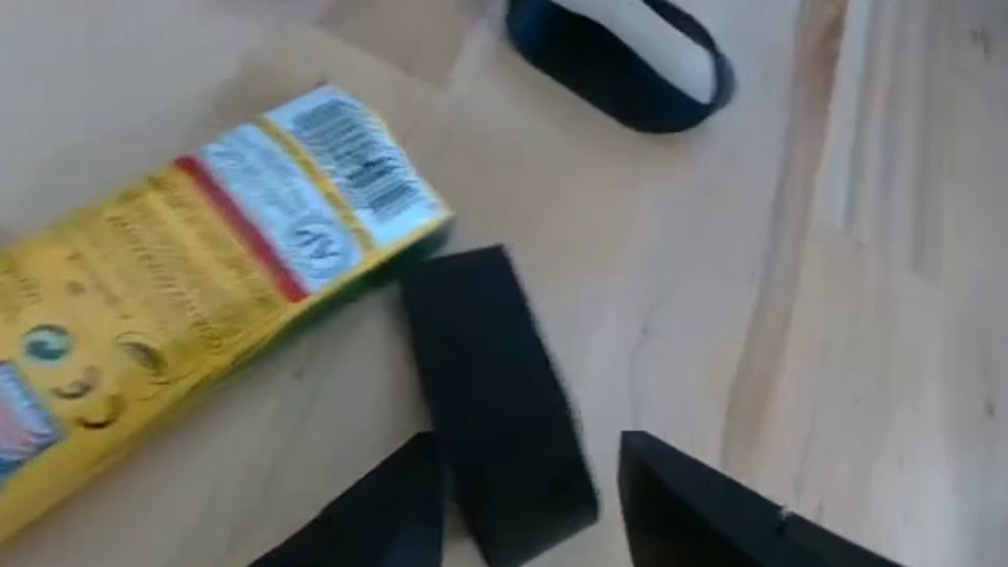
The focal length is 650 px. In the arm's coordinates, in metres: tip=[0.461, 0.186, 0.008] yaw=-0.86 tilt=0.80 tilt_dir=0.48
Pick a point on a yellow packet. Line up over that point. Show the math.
Yellow packet: at (9, 371)
Spot straight below the gripper: (545, 452)
Error right in the image ≈ -0.078 m
Error up in the image ≈ 0.004 m
Image right, in the arm's axes = (cos(yaw), sin(yaw)) = (cos(-0.86), sin(-0.86)) = (0.652, -0.758)
Image up, in the arm's axes = (-sin(yaw), cos(yaw)) = (0.758, 0.652)
Move = error right * image right + error up * image up = -0.078 * (0.652, -0.758) + 0.004 * (0.758, 0.652) = (-0.048, 0.062) m
Goal = tip + move = (0.461, 0.186) + (-0.048, 0.062) = (0.413, 0.248) m
Length of the move = sqrt((-0.048)^2 + 0.062^2) = 0.078 m
Lined up to begin with (within 0.02 m)? 0.078 >= 0.02, so no
